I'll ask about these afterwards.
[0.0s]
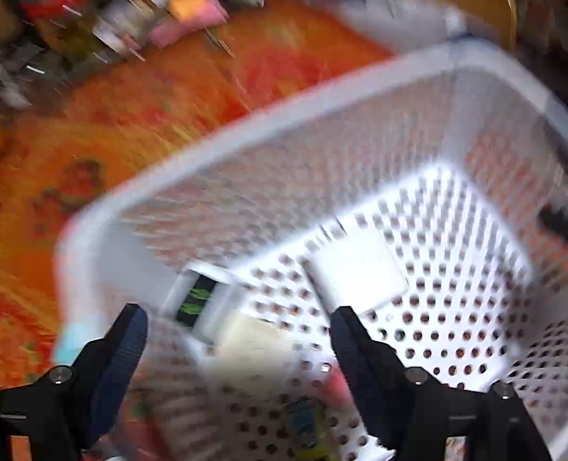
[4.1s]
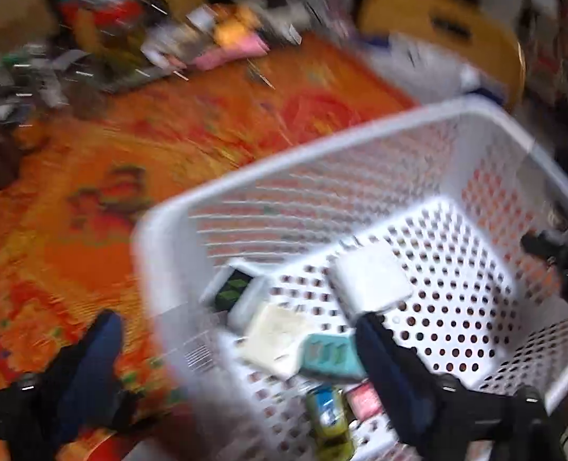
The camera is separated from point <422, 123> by 237 millimetres.
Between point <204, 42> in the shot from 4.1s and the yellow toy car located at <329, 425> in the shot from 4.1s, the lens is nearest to the yellow toy car located at <329, 425> in the shot from 4.1s.
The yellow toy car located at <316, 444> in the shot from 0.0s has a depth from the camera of 171 millimetres.
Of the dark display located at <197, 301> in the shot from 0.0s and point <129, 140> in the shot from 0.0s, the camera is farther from point <129, 140> in the shot from 0.0s.
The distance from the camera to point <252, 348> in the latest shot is 233 millimetres.
